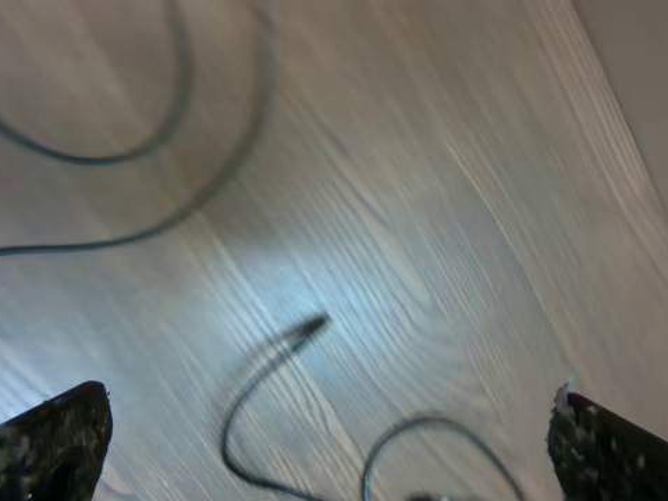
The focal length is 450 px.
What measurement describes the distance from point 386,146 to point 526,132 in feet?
0.44

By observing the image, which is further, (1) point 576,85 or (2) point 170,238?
(1) point 576,85

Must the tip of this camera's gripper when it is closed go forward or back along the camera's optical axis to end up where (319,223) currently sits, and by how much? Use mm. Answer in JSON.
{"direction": "forward", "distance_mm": 271}

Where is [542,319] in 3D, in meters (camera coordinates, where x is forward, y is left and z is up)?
(0.421, -0.195, -0.065)

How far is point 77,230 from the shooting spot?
1.068ft

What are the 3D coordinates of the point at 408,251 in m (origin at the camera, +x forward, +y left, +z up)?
(0.385, -0.063, -0.001)

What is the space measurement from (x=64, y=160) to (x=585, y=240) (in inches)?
17.56

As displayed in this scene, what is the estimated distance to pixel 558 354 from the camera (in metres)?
0.43

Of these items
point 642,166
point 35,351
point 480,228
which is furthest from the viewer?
point 642,166

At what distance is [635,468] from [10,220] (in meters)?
0.37

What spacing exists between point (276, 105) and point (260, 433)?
10.35 inches

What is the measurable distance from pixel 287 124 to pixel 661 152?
347mm

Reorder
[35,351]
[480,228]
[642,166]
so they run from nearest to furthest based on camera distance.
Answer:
[35,351]
[480,228]
[642,166]

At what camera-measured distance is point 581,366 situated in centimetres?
43.6

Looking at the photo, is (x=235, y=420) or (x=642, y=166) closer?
(x=235, y=420)

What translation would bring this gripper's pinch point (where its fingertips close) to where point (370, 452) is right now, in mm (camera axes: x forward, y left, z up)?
(296, -32, -142)

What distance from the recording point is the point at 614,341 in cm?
44.3

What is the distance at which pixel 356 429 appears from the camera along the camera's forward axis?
1.267ft

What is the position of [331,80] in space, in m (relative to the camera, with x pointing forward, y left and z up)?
(0.360, 0.002, 0.136)

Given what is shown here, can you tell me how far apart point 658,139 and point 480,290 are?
0.22 meters

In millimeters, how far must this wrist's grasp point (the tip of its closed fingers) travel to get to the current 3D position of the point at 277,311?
272

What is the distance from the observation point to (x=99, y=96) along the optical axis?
322 mm

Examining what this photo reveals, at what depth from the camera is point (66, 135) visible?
0.32 m

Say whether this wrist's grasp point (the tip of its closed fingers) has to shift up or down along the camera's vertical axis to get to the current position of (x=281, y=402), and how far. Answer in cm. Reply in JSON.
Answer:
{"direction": "down", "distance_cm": 9.1}

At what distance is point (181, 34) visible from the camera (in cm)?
33.2

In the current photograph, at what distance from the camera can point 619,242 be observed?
1.429 feet
